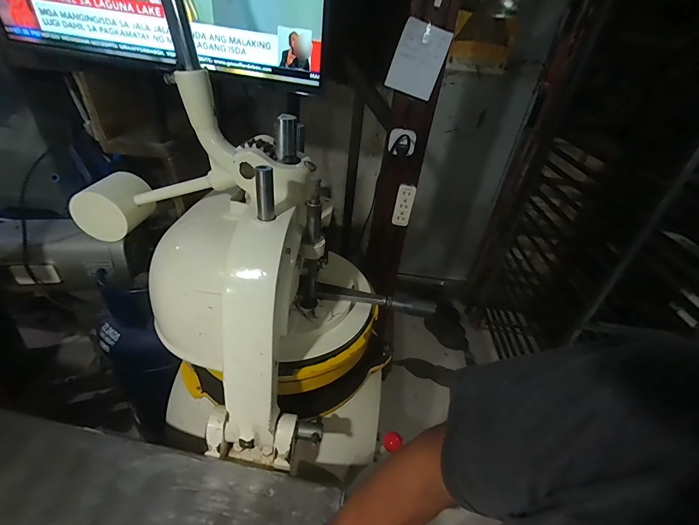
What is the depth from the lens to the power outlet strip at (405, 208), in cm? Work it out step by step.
Edges: (408, 185), (399, 226)
Real size parallel to the image plane ≈ 10.8 cm
Apparent size = sqrt((408 - 399)^2 + (226 - 185)^2) = 42 px
Focal length ≈ 340 px
Distance from the camera = focal length * real size / apparent size = 340 * 10.8 / 42 = 87.4 cm
